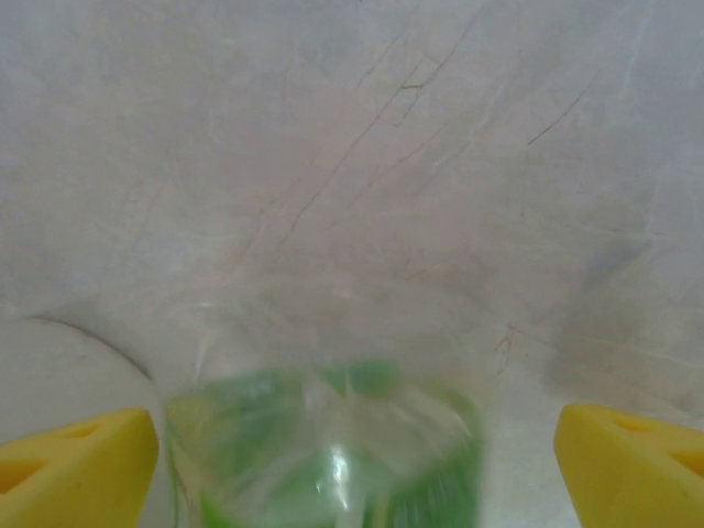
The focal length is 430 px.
Camera distance of the spot at <648, 199>? Roughly is fine. Tell me briefly.
It's 9 centimetres away.

Of the two, the spot at <20, 105> and the spot at <450, 28>, which one is farther back? Tell me briefly.
The spot at <20, 105> is more distant.

Checking: how far is the spot at <526, 433> from my camera right now? Roughly is fine. Tell me briefly.
Roughly 11 centimetres from the viewpoint.

What distance is the spot at <391, 325> from the camera at? Roughly is fine. Tell me briefly.
That's 12 centimetres.

Let me check the distance from the spot at <638, 204> to the spot at <391, 325>. Roughly is fine. Tell me briefly.
Close to 6 centimetres.

